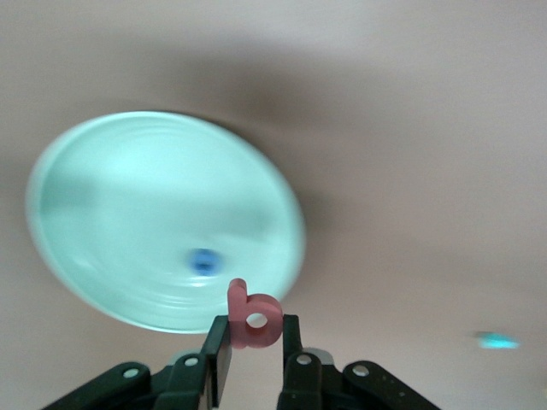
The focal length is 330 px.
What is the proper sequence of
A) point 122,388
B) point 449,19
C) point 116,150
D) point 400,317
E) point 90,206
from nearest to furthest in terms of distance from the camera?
point 122,388, point 449,19, point 116,150, point 90,206, point 400,317

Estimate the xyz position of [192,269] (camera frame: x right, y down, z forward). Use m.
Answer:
(-0.076, 0.055, 0.300)

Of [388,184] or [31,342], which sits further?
[31,342]

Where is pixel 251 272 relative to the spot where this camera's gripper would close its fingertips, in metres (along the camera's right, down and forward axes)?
(-0.011, -0.007, 0.126)

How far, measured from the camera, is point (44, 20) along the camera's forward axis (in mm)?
212

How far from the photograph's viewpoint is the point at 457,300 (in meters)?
0.33

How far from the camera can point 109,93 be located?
23.4cm

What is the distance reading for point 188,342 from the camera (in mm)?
357

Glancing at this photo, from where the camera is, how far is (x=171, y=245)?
0.29 meters

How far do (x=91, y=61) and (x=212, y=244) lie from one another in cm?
16.2

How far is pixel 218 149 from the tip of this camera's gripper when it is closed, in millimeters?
140

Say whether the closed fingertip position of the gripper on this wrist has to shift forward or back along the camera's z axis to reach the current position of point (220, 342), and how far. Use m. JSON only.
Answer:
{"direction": "back", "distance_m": 0.029}

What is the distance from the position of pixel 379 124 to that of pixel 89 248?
0.26 m

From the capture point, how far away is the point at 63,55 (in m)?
0.22

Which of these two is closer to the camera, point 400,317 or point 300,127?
point 300,127

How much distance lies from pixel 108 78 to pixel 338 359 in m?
0.35

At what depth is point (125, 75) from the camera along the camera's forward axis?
8.98 inches

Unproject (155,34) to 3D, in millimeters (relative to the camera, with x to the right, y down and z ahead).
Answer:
(-80, -115, 217)

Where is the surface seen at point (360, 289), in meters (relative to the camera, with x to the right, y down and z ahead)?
(0.082, 0.078, 0.322)

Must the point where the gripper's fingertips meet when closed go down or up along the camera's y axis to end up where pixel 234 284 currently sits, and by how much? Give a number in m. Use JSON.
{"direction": "up", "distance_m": 0.028}

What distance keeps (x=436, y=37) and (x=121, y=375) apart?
255 mm

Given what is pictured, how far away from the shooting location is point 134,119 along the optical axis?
22.6 centimetres

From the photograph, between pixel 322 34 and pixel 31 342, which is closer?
pixel 322 34

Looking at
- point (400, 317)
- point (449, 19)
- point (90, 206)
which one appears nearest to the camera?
point (449, 19)

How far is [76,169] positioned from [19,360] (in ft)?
0.89

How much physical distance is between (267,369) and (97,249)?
0.23 meters

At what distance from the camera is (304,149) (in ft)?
0.83
